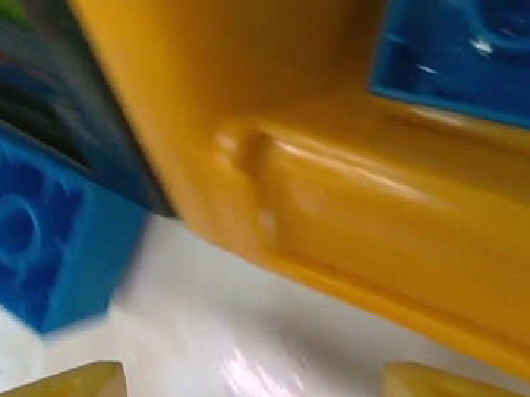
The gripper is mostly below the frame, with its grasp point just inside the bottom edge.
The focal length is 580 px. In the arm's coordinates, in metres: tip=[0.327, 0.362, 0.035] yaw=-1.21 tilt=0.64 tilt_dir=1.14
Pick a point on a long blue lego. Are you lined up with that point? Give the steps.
Long blue lego: pixel (31, 232)
Where the gripper would land if it went straight down: (307, 351)
Gap right in the picture: about -0.052 m
Gap up in the picture: about 0.024 m
Picture right, in the arm's axes = (cos(yaw), sin(yaw)) = (cos(-1.21), sin(-1.21)) = (0.353, -0.936)
Picture up, in the arm's axes = (-sin(yaw), cos(yaw)) = (0.936, 0.353)
Move = gap right * picture right + gap up * picture up = -0.052 * (0.353, -0.936) + 0.024 * (0.936, 0.353) = (0.004, 0.057) m
New position = tip + move = (0.327, 0.362) + (0.004, 0.057) = (0.331, 0.419) m
Distance to move = sqrt(0.004^2 + 0.057^2) = 0.057 m
Lined up (within 0.02 m)? 0.057 >= 0.02, so no
